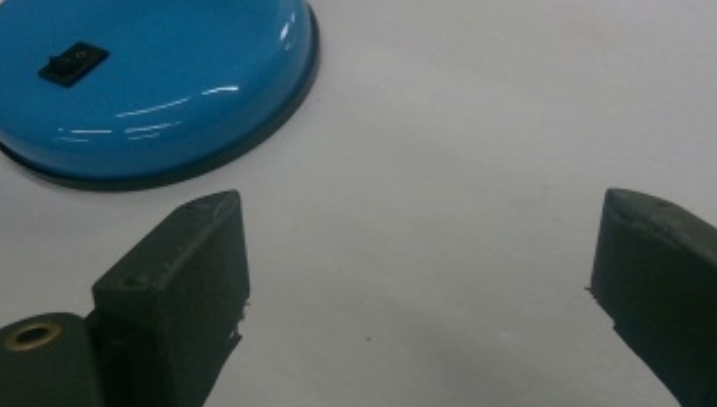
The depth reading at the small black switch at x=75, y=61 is seven inches.
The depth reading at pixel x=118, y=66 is seven inches.
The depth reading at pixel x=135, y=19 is eight inches.
